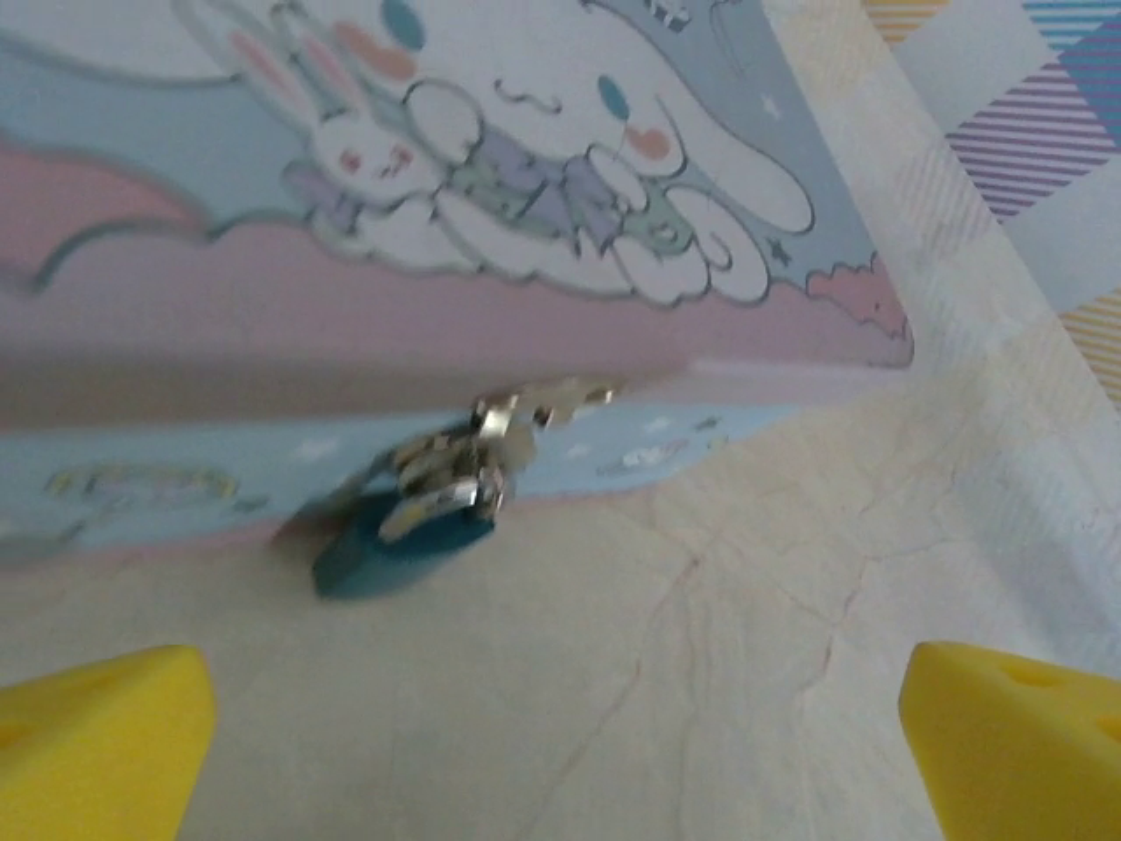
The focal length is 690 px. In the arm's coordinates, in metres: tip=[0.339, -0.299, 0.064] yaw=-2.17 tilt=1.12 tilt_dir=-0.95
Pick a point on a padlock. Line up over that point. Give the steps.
Padlock: pixel (394, 547)
Where the gripper would land: (414, 724)
Gap right in the image ~ -0.017 m
Gap up in the image ~ 0.022 m
Image right, in the arm's axes = (cos(yaw), sin(yaw)) = (cos(-2.17), sin(-2.17)) = (-0.564, -0.826)
Image up, in the arm's axes = (-sin(yaw), cos(yaw)) = (0.826, -0.564)
Move = gap right * image right + gap up * image up = -0.017 * (-0.564, -0.826) + 0.022 * (0.826, -0.564) = (0.028, 0.002) m
New position = tip + move = (0.339, -0.299) + (0.028, 0.002) = (0.367, -0.297) m
Length of the move = sqrt(0.028**2 + 0.002**2) = 0.028 m
Lined up before moving (within 0.02 m)? 0.028 >= 0.02, so no
